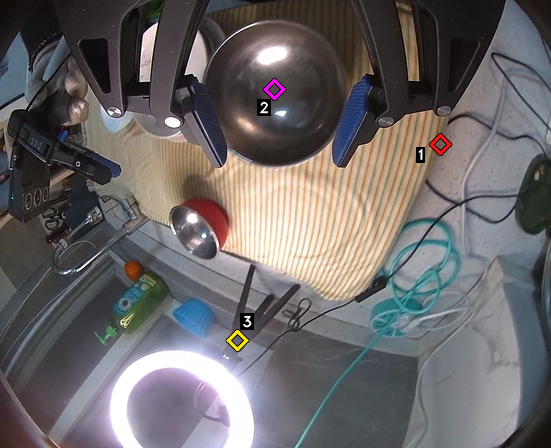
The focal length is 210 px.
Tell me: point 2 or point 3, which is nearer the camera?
point 2

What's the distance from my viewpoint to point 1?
about 19.5 cm

